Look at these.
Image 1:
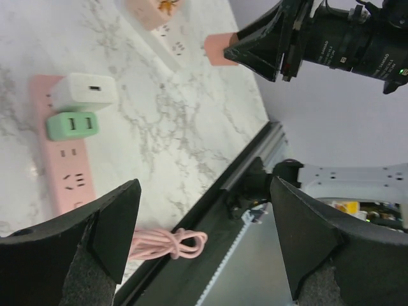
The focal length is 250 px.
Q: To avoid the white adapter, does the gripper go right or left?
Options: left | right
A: right
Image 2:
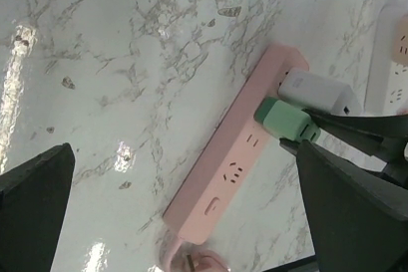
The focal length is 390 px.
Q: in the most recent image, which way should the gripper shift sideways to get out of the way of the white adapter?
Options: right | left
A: left
